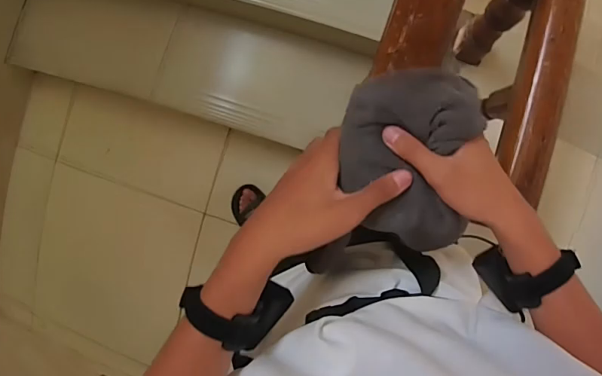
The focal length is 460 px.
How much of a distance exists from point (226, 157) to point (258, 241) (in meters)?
1.064

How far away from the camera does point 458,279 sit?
1.601ft

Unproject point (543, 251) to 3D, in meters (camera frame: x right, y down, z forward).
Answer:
(0.209, 0.055, 0.360)

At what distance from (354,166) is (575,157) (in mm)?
1336

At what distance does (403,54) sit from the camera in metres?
0.492

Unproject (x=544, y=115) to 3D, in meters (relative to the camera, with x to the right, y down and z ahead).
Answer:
(0.346, -0.109, 0.594)

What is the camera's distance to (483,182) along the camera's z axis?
1.194 feet

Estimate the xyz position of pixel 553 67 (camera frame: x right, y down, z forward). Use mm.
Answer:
(363, -182, 587)

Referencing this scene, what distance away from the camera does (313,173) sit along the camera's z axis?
1.274 feet

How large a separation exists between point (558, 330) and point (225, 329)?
286 millimetres

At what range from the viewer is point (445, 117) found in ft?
1.208

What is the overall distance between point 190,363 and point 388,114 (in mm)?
264

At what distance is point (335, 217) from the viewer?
1.221 feet

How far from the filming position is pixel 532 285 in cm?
36.4

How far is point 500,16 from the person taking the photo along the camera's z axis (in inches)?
36.70

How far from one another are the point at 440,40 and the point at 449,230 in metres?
0.221

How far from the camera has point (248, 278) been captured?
37.1cm
